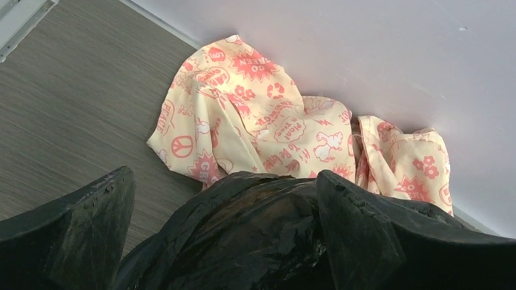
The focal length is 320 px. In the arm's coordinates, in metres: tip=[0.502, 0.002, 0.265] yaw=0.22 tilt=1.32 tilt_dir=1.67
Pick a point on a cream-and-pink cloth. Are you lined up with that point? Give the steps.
Cream-and-pink cloth: pixel (239, 123)
Where the gripper would land, going straight down: (128, 235)
Offset right in the picture ≈ 0.108 m
Offset up in the picture ≈ 0.134 m
Picture right, in the arm's axes = (cos(yaw), sin(yaw)) = (cos(0.22), sin(0.22)) = (0.976, 0.218)
Picture up, in the arm's axes = (-sin(yaw), cos(yaw)) = (-0.218, 0.976)
Move = offset right * picture right + offset up * picture up = 0.108 * (0.976, 0.218) + 0.134 * (-0.218, 0.976) = (0.076, 0.154) m
New position = tip + move = (0.502, 0.002) + (0.076, 0.154) = (0.578, 0.156) m
Length of the move = sqrt(0.076^2 + 0.154^2) = 0.172 m
Lined up (within 0.02 m)? 0.172 >= 0.02, so no
